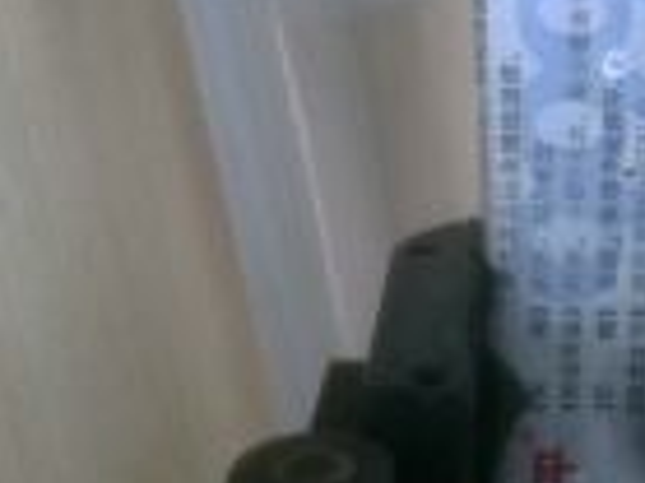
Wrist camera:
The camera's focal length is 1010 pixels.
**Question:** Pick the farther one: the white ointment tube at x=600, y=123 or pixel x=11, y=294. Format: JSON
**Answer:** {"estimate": "pixel x=11, y=294"}

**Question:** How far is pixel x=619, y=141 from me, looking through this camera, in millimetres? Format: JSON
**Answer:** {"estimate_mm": 81}

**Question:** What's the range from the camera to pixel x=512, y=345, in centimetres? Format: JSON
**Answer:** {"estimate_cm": 8.8}

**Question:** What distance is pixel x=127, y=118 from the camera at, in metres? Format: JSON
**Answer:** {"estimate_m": 0.204}

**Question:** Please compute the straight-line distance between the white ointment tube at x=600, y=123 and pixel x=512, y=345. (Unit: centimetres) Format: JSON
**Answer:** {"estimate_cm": 2.1}

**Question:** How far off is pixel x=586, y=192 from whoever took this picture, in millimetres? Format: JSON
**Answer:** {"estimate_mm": 82}

